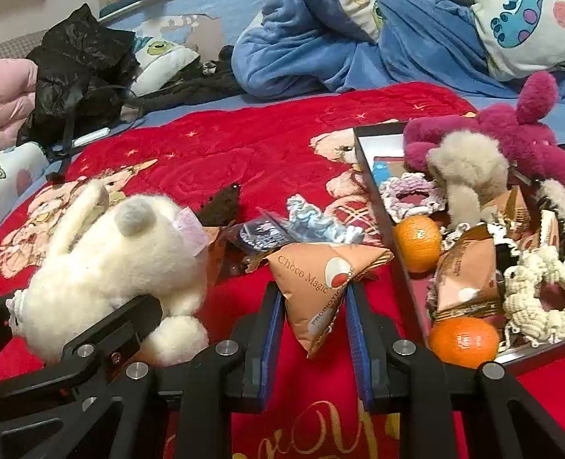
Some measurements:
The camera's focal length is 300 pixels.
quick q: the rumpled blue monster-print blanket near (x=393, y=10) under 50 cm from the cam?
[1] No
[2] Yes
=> [1]
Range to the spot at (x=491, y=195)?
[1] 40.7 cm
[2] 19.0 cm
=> [2]
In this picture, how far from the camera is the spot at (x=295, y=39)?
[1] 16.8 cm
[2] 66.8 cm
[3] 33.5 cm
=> [2]
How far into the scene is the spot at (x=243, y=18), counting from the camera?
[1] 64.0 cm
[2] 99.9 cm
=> [2]
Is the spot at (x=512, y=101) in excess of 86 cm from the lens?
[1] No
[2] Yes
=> [1]
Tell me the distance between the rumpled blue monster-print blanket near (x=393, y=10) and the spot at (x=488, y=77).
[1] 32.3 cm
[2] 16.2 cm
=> [1]
